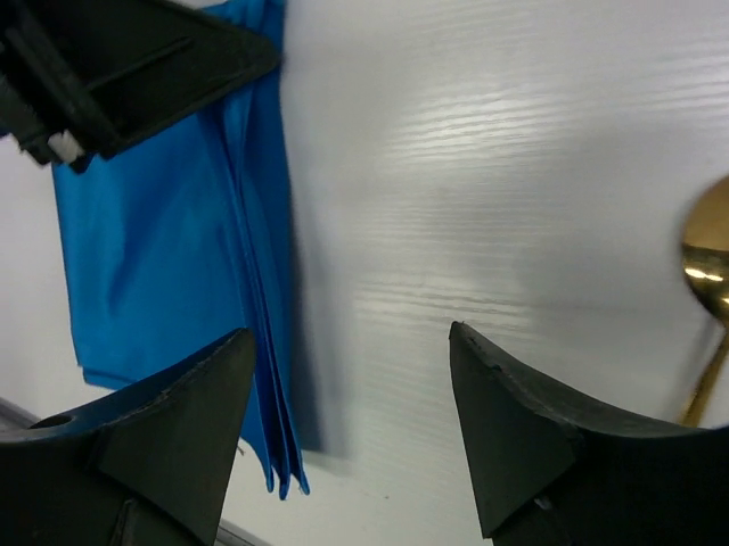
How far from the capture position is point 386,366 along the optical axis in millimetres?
223

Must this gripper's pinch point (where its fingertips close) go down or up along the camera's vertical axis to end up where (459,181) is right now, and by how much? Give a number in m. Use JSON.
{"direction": "up", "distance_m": 0.057}

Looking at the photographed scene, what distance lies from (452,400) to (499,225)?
0.084 metres

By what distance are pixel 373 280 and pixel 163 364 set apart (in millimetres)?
191

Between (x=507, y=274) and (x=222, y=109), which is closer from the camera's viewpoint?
(x=507, y=274)

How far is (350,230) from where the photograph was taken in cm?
21.5

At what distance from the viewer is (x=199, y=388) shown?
0.100m

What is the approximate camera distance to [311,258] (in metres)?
0.233

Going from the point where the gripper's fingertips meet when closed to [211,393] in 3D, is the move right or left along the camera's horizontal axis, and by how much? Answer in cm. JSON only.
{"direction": "left", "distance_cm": 3.2}

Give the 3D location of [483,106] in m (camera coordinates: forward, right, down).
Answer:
(0.168, 0.044, -0.064)

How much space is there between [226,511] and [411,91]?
0.324m

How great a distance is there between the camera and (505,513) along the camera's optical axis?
92 millimetres

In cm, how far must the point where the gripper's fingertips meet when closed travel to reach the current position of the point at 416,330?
6.6

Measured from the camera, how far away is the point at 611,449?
0.051m

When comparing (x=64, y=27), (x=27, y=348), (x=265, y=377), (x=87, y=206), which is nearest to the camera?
(x=64, y=27)

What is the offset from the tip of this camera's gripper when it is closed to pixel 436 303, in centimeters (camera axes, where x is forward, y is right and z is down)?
(5.0, 3.6, -0.7)

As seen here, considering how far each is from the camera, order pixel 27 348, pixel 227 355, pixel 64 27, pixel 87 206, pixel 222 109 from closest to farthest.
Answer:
pixel 227 355
pixel 64 27
pixel 222 109
pixel 87 206
pixel 27 348

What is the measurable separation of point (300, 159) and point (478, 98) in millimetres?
92

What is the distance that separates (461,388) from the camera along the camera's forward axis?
13.3cm

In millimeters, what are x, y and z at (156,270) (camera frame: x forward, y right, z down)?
(295, -138, -4)

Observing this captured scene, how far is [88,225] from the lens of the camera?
32.3 cm

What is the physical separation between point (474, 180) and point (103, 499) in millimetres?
155

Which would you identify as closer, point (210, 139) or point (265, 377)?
point (210, 139)

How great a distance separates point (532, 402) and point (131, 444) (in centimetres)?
6.9

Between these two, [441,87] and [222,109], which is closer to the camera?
[441,87]

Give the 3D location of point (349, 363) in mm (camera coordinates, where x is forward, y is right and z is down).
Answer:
(237, -9, 46)

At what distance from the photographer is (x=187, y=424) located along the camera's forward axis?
3.68 inches
